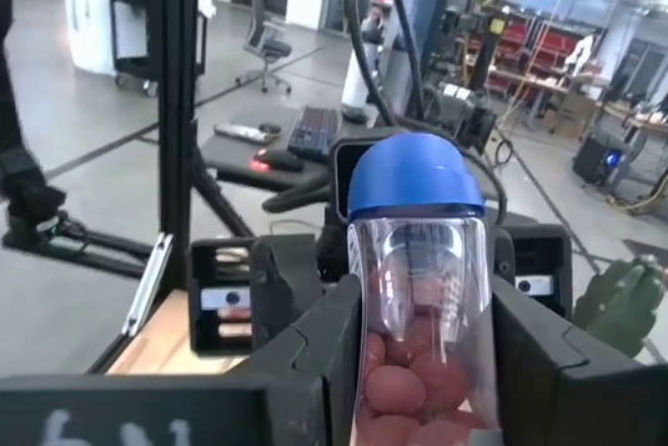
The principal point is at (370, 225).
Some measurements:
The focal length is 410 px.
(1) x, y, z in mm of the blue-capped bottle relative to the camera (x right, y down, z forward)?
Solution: (11, 36, 88)
